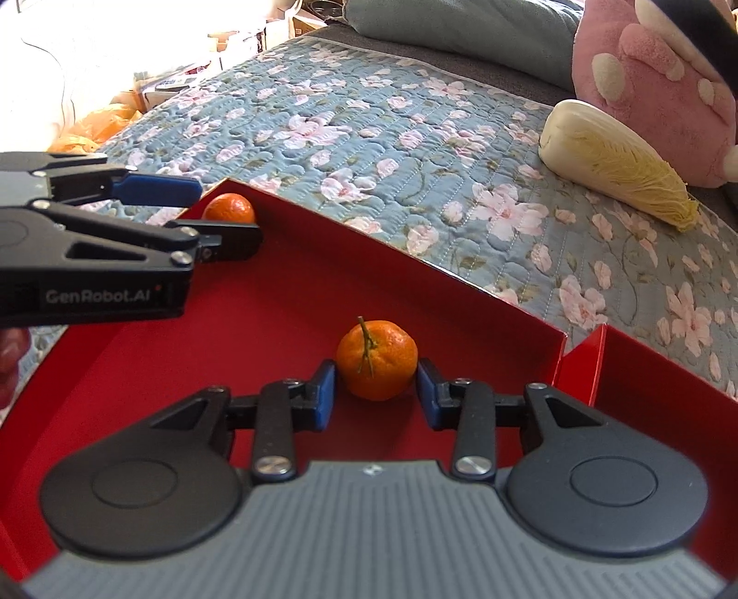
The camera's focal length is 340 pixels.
Compute the depth of the napa cabbage located at (618, 171) in camera coordinates. In inches, please. No need to be exact. Just the number. -> 10
I need to know which of the red box located at (286, 295) and the stem located at (367, 338) is farther from the camera. -> red box
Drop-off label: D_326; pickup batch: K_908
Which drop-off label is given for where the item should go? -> D_326
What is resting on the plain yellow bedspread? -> The bedspread isn't plain yellow; it is blue-grey with pink flowers, and a cabbage and a pink plush toy are on it.
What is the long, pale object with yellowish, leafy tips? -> It is a napa cabbage.
Which of the two, the point at (473, 383) or the point at (479, 82), is further from the camera? -> point at (479, 82)
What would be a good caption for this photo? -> Two black grippers reach into a red box to pick up small orange fruits beside a floral quilt.
